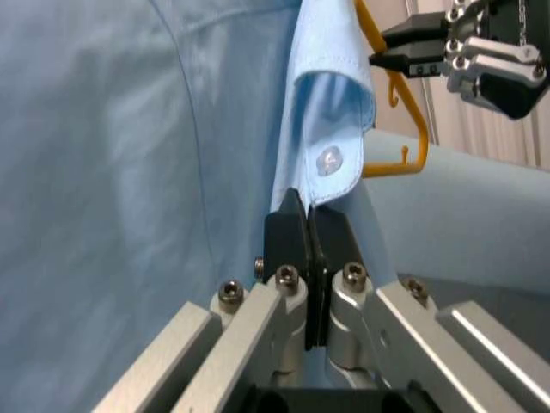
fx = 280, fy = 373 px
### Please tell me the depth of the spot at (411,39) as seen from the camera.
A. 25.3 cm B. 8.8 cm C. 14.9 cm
A

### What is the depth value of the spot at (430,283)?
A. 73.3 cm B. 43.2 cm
A

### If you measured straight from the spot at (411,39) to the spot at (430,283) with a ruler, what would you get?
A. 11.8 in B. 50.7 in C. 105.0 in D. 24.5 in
D

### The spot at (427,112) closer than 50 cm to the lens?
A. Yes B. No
B

